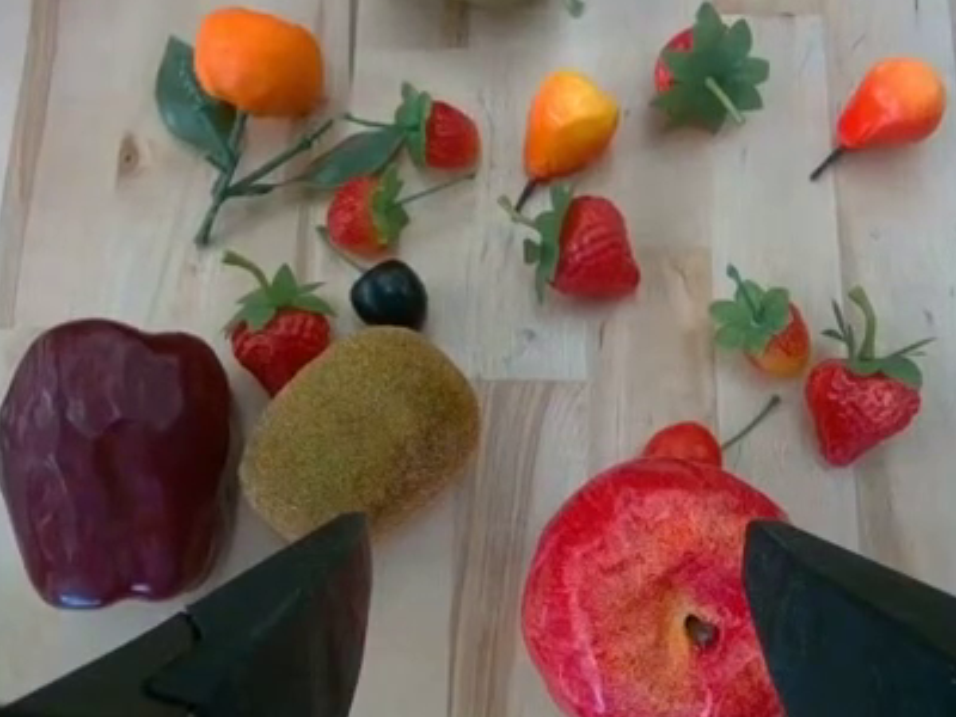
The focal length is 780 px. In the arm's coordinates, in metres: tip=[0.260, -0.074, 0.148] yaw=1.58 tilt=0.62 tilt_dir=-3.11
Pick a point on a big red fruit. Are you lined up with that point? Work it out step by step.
Big red fruit: at (648, 603)
Going straight down, the gripper lands at: (537, 585)
Gap right in the image ≈ 0.026 m
Gap up in the image ≈ -0.005 m
Image right, in the arm's axes = (cos(yaw), sin(yaw)) = (cos(1.58), sin(1.58)) = (-0.009, 1.000)
Image up, in the arm's axes = (-sin(yaw), cos(yaw)) = (-1.000, -0.009)
Move = gap right × image right + gap up × image up = 0.026 × (-0.009, 1.000) + (-0.005) × (-1.000, -0.009) = (0.005, 0.026) m
New position = tip + move = (0.260, -0.074) + (0.005, 0.026) = (0.265, -0.048) m
Length of the move = √(0.005² + 0.026²) = 0.026 m
Lined up (within 0.02 m)? 0.026 ≥ 0.02, so no
